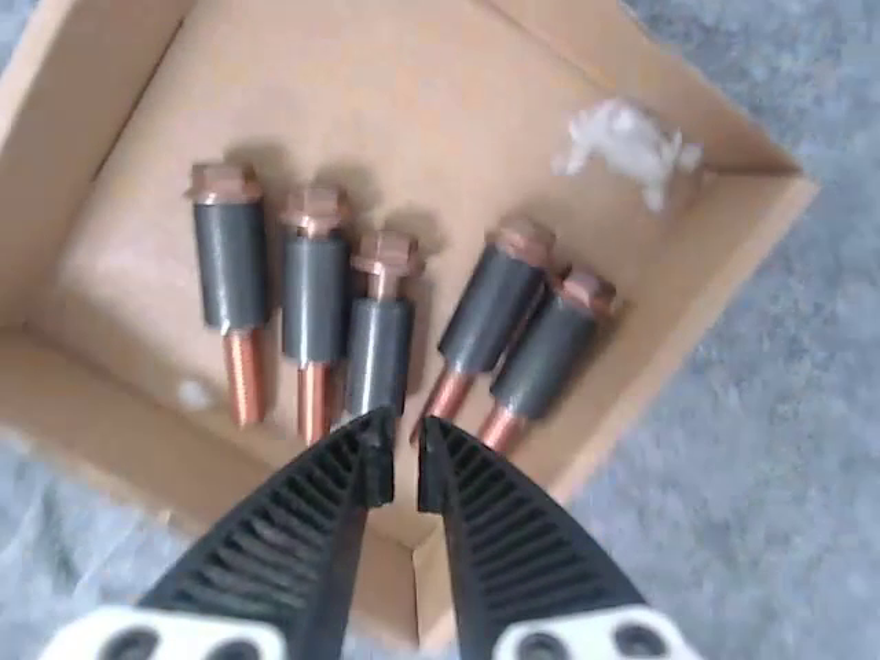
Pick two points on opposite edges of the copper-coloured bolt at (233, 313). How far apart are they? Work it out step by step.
Real span: about 7.5 cm
Edge pixels: (222, 162), (242, 425)
Span in the image = sqrt((242 - 222)^2 + (425 - 162)^2) = 264 px
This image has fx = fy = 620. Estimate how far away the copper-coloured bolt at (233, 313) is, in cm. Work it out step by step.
Distance from the camera = focal length * real span / span in the image = 620 * 7.5 / 264 = 17.6 cm
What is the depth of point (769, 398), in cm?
19.1
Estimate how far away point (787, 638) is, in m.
0.20
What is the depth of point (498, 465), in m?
0.11
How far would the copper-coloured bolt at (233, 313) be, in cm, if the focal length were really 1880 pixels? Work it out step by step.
Distance from the camera = focal length * real span / span in the image = 1880 * 7.5 / 264 = 53.4 cm
